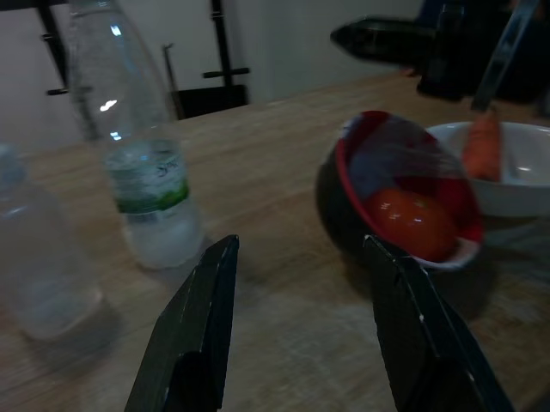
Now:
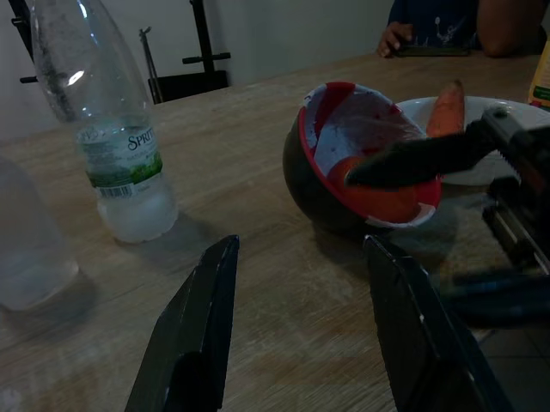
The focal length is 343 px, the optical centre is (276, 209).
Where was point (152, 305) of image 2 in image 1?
hidden
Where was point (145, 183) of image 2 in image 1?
[172, 209]
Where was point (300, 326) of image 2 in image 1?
[334, 372]
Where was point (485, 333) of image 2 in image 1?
[541, 392]
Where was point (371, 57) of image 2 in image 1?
[394, 75]
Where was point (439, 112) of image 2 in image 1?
[474, 139]
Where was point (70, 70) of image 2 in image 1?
[103, 97]
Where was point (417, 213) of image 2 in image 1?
[458, 250]
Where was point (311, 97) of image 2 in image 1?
[349, 128]
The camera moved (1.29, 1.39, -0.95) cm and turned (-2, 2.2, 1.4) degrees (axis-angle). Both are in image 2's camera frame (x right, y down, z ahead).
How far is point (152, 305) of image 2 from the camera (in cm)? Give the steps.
Match in image 1: hidden, so can't triangulate
Depth by eye ~ 23.0 cm
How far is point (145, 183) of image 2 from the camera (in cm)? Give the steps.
Match in image 1: (172, 209)
Lens distortion: small
With the camera's turn undone = (172, 209) rotated by (2, -2.2, -1.4) degrees = (157, 200)
Disparity in y = 200 - 183 = 17 px
Pixels from centre = 200 - 209 = -9 px
Depth = (focal length * move down - pixels from centre * move ahead) / disparity = (343 * 1.39 - (-9) * (-0.95)) / 17 = (476.77 - 8.55) / 17 = 468.22 / 17 = 27.5 cm
